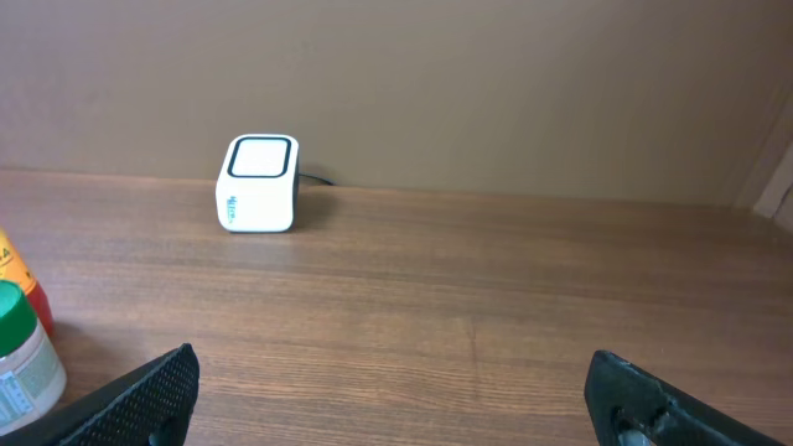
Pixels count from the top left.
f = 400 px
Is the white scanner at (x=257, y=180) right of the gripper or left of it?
Left.
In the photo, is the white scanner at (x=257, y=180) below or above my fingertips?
Above.
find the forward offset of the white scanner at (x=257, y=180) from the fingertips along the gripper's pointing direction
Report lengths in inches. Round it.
15 in.
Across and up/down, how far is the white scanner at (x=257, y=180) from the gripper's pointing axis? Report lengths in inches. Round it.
Left by 6 in / down by 3 in.
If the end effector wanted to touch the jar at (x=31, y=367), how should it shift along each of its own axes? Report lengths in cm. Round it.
Left by 22 cm / down by 11 cm / forward by 11 cm.
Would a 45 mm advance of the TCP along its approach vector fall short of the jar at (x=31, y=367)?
Yes.
